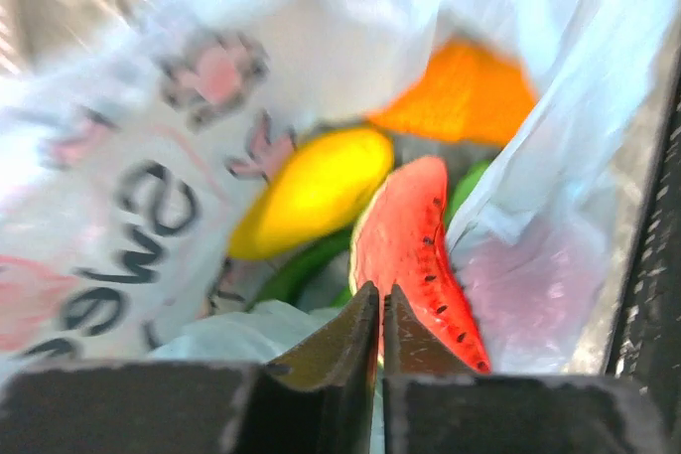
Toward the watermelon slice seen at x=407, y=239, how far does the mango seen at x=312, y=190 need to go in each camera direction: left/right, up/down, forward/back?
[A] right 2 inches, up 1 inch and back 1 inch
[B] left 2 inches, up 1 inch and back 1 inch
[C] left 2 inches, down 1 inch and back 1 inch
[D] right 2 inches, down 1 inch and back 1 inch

D

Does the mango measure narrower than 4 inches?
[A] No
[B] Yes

B

